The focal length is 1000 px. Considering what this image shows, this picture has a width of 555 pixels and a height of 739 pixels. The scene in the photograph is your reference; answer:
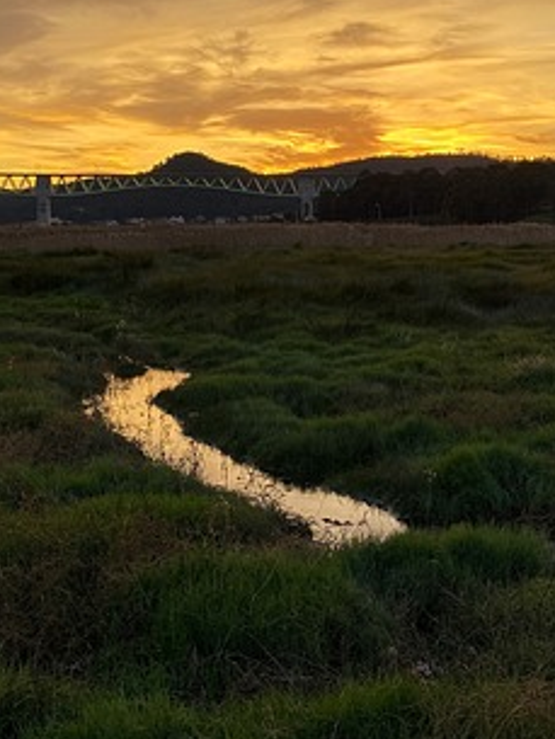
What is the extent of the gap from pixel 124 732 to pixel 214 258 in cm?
4399

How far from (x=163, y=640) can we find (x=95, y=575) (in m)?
1.19

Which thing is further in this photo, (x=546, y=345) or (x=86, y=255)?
(x=86, y=255)

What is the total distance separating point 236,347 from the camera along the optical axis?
24.5 meters

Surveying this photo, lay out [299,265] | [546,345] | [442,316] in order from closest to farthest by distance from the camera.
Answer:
[546,345]
[442,316]
[299,265]

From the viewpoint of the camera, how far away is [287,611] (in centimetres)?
774

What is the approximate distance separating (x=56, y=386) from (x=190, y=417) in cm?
295

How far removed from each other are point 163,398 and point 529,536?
11.0 meters

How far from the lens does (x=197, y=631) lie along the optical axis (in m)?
7.66

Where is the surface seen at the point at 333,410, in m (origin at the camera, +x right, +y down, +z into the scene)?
(0.93, 0.67, 17.01)

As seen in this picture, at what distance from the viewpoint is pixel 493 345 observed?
880 inches

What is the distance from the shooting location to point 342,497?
13.3 m

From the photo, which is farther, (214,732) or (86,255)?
(86,255)

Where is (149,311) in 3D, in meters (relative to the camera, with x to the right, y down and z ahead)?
(-4.27, -1.95, 33.22)

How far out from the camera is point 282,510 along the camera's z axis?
40.1 ft

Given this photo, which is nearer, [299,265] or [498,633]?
[498,633]

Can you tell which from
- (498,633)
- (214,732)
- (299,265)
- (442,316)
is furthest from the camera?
(299,265)

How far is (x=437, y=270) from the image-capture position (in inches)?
1433

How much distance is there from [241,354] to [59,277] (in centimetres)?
1873

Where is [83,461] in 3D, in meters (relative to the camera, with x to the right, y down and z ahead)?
(-2.53, 1.19, 13.20)

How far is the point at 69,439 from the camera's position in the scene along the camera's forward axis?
1434 centimetres

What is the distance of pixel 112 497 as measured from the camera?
1056 cm

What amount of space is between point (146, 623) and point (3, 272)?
36.2 metres
